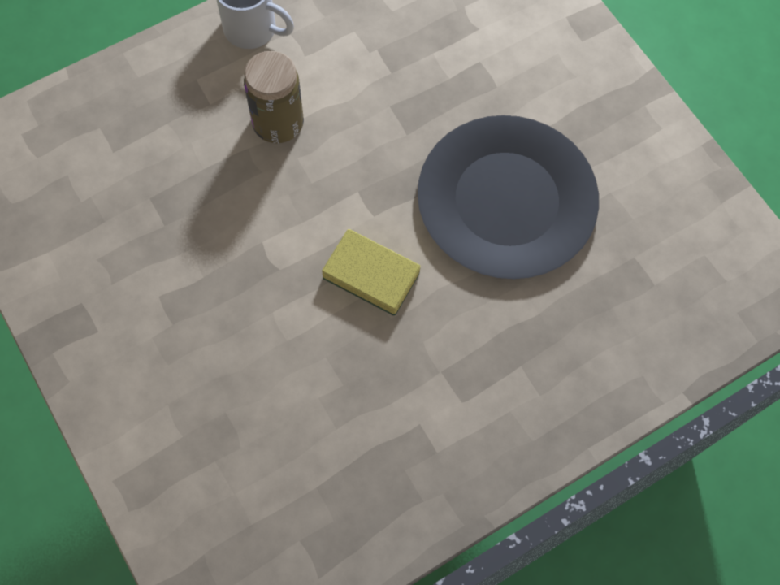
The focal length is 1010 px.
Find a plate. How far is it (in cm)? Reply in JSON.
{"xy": [508, 197], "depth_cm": 129.9}
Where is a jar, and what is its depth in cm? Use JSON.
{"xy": [274, 97], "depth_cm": 122.0}
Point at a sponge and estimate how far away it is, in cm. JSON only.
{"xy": [370, 271], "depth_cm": 123.6}
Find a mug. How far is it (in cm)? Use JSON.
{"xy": [252, 22], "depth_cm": 132.4}
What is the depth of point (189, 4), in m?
2.33
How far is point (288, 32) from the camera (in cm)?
134.3
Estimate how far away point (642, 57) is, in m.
1.38
